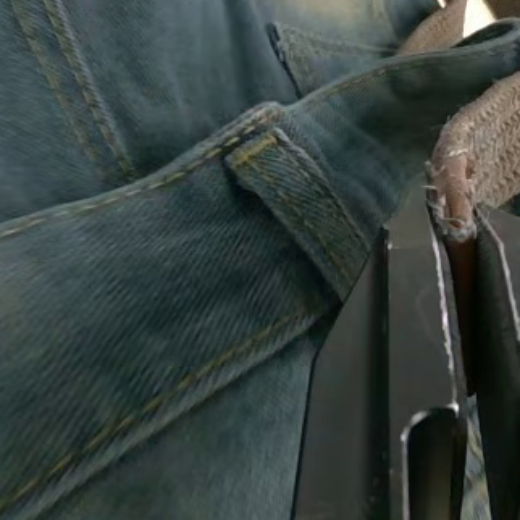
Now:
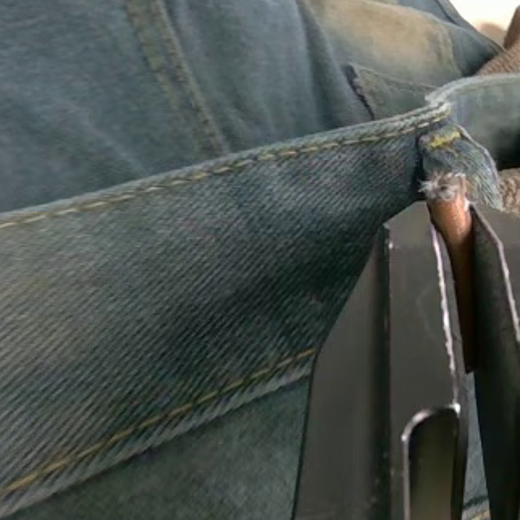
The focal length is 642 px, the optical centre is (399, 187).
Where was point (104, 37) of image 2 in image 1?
out of view
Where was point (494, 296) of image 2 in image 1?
on the gripper
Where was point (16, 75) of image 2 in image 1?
out of view
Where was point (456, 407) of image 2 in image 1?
on the gripper
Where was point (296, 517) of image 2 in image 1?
on the gripper
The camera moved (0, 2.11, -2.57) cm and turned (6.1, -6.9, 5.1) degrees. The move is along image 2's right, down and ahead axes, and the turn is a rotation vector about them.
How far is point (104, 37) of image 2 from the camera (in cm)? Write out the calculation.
Match in image 1: out of view, so can't triangulate
Depth ≈ 17.2 cm
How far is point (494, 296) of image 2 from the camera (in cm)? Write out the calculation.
Match in image 1: it moves with the camera, so can't triangulate
Depth ≈ 7.3 cm
